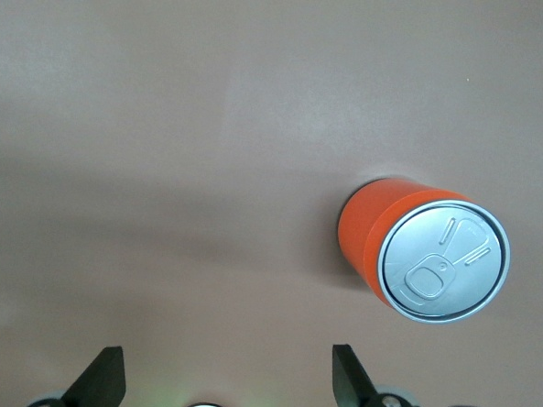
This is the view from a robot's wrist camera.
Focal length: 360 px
Say whether the arm needs to shift left or right to align with the can. -> right
The can: how far in front of the fingers, along the direction the hand points? -> 28.2 cm
